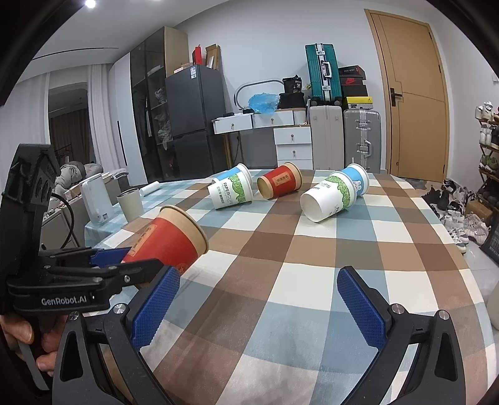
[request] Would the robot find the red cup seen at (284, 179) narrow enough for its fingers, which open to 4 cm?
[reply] no
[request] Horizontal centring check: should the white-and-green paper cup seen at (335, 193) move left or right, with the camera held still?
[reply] left
